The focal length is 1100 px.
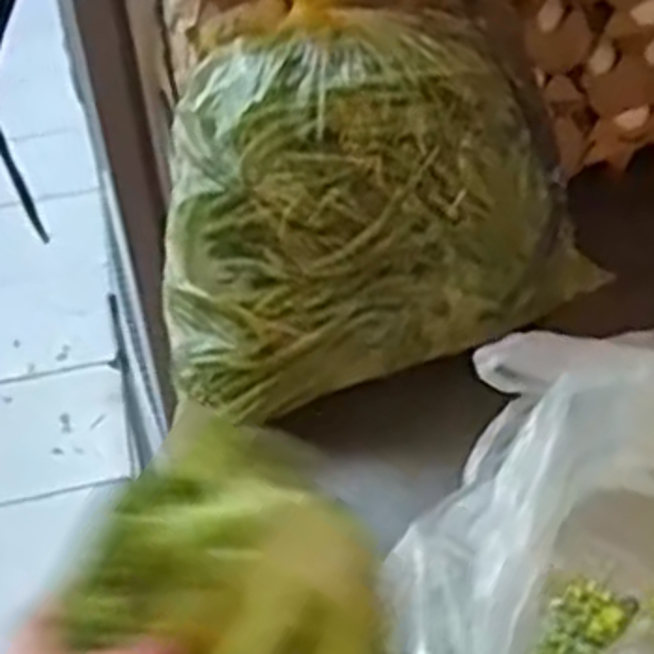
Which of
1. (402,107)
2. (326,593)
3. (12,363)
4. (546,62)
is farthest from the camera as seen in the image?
(12,363)

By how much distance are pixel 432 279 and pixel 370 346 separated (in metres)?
0.055

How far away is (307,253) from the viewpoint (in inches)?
25.26

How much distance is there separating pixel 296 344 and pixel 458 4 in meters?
0.268

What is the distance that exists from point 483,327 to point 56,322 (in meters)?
1.555

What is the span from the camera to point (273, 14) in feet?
2.331

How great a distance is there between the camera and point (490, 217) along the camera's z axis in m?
0.651

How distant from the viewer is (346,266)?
2.109 feet

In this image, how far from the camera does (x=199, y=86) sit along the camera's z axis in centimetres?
66.9

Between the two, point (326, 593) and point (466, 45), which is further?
point (466, 45)

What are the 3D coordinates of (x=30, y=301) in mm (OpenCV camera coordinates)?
(-575, -50, 2179)

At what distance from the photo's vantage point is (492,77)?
0.661 metres

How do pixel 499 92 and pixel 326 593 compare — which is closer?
pixel 326 593

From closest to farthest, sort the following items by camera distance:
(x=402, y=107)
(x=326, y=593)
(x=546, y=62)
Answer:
(x=326, y=593) < (x=402, y=107) < (x=546, y=62)

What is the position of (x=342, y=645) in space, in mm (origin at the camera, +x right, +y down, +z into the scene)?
(5, 98, 344)

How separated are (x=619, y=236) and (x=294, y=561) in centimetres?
67.9

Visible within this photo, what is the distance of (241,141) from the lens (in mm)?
637

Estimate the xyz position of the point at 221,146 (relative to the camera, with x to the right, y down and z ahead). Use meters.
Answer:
(-0.061, -0.106, 0.646)

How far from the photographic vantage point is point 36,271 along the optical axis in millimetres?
2227

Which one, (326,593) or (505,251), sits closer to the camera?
(326,593)

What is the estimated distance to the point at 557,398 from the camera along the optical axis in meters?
0.470

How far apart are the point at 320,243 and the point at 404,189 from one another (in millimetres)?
58

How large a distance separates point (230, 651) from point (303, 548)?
38mm
